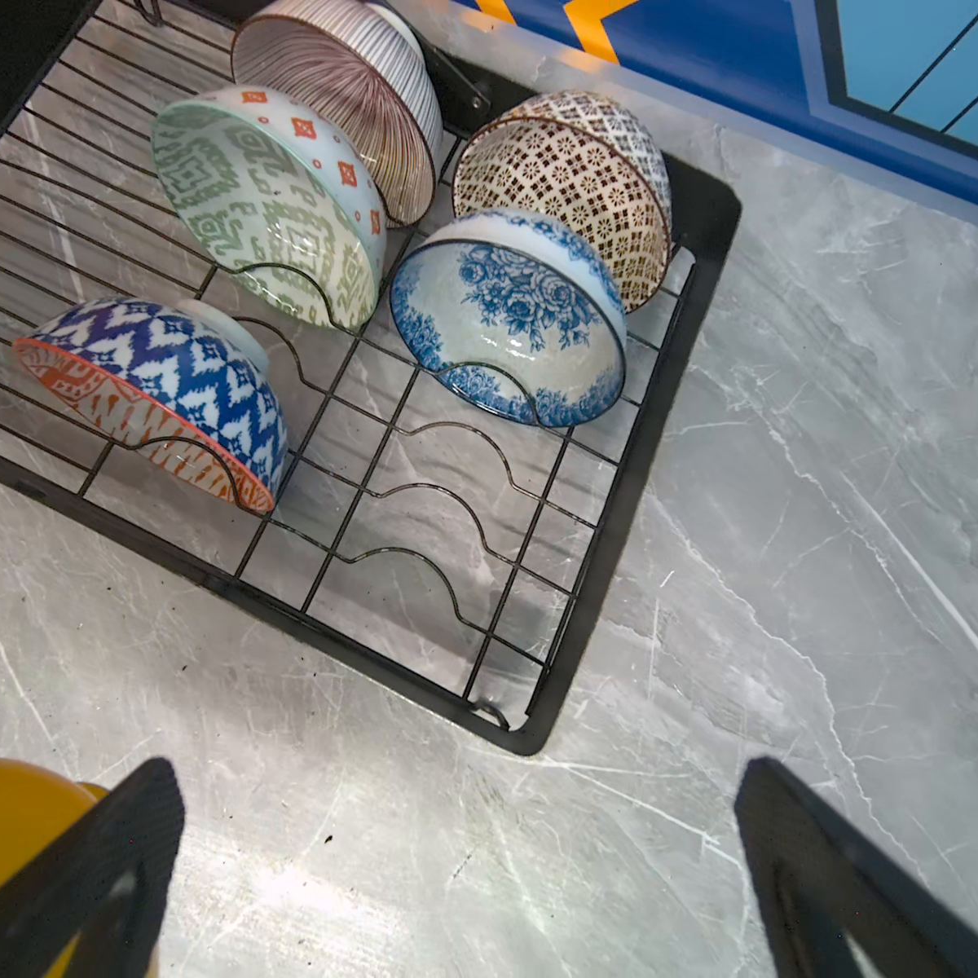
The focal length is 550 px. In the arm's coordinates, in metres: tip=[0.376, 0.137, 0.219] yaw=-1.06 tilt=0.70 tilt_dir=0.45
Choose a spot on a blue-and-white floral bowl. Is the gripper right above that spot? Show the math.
Blue-and-white floral bowl: pixel (506, 307)
Spot straight below the gripper: (441, 668)
Error right in the image ≈ 0.034 m
Error up in the image ≈ 0.181 m
Image right, in the arm's axes = (cos(yaw), sin(yaw)) = (cos(-1.06), sin(-1.06)) = (0.489, -0.872)
Image up, in the arm's axes = (-sin(yaw), cos(yaw)) = (0.872, 0.489)
Move = error right × image right + error up × image up = 0.034 × (0.489, -0.872) + 0.181 × (0.872, 0.489) = (0.174, 0.059) m
New position = tip + move = (0.376, 0.137) + (0.174, 0.059) = (0.550, 0.196) m
Length of the move = √(0.174² + 0.059²) = 0.184 m
Lined up (within 0.02 m)? 0.184 ≥ 0.02, so no
